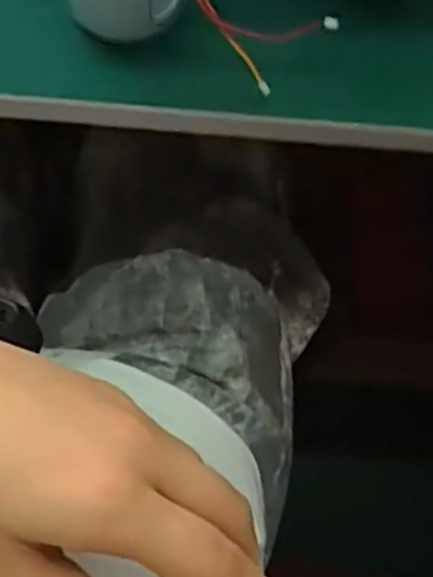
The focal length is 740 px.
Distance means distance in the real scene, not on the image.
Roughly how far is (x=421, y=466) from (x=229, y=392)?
27.61 inches

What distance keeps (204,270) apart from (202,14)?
0.17m

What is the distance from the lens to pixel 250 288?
474 mm

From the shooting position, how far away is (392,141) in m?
0.34

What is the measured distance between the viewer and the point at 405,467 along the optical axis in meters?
1.04

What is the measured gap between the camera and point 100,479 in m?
0.21

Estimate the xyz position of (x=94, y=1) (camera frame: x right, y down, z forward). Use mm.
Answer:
(-49, -113, 298)

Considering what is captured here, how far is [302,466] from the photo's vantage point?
1.07 metres

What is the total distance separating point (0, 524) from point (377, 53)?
275mm

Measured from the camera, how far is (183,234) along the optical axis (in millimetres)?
461

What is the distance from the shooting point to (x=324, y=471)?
1.06 meters

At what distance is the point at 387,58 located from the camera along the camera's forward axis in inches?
14.42

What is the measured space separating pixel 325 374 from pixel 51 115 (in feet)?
2.21

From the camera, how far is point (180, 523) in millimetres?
213

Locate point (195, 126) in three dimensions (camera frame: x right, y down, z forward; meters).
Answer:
(-0.010, -0.073, 0.339)

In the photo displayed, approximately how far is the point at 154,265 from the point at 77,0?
18.8 centimetres

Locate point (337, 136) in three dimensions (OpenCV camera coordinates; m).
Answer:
(0.054, -0.068, 0.340)
